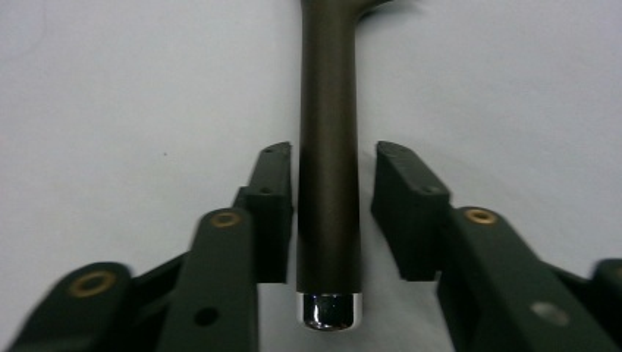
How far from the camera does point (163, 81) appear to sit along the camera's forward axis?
123 mm

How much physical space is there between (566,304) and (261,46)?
116 millimetres

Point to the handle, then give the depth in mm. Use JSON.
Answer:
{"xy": [327, 147], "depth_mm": 91}

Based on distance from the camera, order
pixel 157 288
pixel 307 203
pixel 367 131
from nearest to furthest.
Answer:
pixel 157 288 → pixel 307 203 → pixel 367 131

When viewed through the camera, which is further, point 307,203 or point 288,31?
point 288,31

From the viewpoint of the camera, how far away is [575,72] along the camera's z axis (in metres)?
0.10

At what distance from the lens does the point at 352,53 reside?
10.2 cm

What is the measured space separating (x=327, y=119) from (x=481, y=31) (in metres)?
0.07

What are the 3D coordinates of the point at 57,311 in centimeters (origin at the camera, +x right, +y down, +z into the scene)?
(-4.0, 2.1, 5.0)

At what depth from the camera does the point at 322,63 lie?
9.8 cm

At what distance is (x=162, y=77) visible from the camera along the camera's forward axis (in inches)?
4.87

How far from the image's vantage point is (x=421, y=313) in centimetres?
9.4

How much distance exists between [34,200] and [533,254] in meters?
0.16

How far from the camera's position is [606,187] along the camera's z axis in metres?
0.10

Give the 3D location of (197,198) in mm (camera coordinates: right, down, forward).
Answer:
(-39, 8, 110)

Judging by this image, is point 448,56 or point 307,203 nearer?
point 307,203

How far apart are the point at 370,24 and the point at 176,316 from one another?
0.12m

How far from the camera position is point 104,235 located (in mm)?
112
